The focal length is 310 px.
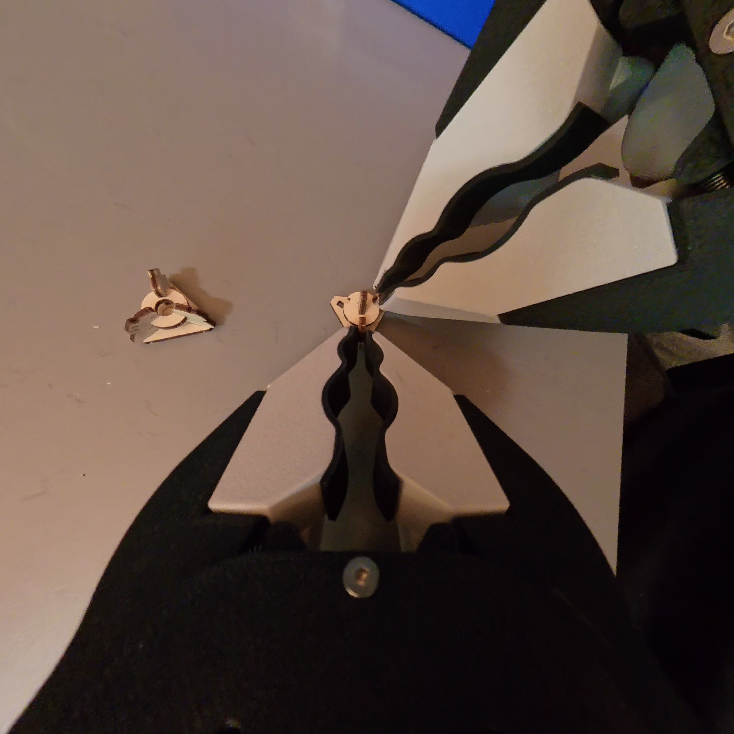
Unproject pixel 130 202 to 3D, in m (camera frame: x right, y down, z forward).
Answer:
(-0.112, -0.078, 0.146)

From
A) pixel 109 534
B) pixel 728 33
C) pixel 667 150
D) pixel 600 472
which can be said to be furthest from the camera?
pixel 600 472

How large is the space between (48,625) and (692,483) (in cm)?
30.8

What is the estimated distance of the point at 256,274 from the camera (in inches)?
6.00

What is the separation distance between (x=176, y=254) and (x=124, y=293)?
1.13 inches

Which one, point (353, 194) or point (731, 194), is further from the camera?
point (353, 194)

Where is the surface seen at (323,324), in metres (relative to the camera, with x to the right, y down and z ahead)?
(-0.022, -0.021, 0.155)

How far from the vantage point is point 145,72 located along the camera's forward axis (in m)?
0.163

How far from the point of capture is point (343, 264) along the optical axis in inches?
6.52

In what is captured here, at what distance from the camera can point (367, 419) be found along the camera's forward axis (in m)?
0.149

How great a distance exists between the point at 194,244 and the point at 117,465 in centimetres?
10.3

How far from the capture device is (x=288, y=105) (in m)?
0.181

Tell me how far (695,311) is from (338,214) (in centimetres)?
15.6

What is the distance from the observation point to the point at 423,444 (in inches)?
3.12

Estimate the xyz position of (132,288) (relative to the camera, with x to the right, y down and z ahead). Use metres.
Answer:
(-0.105, -0.035, 0.137)

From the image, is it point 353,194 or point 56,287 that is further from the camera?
point 353,194

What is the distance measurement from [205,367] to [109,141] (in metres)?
0.123

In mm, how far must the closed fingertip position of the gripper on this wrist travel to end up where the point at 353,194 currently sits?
89

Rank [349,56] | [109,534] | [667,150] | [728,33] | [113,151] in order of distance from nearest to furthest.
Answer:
[728,33] < [667,150] < [109,534] < [113,151] < [349,56]

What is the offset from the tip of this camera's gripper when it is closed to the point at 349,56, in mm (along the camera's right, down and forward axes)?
(-12, -189, 49)

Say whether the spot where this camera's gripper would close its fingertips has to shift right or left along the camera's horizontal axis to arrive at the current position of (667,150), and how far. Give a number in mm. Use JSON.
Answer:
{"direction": "right", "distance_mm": 71}

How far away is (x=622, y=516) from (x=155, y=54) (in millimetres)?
368

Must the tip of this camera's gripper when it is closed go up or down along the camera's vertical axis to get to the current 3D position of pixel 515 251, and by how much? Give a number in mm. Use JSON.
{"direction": "up", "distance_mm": 17}

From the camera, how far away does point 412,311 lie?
0.128 meters

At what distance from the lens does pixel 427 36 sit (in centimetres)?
22.5

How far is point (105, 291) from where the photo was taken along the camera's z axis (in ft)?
0.440
